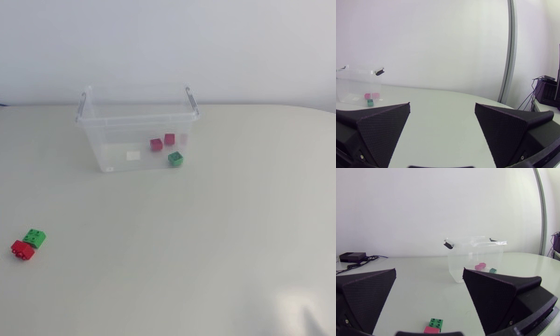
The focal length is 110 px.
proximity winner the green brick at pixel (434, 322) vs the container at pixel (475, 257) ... the green brick
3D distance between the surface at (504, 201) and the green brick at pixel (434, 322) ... 1029 mm
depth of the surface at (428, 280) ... 472 mm
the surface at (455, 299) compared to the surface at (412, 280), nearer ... the surface at (455, 299)
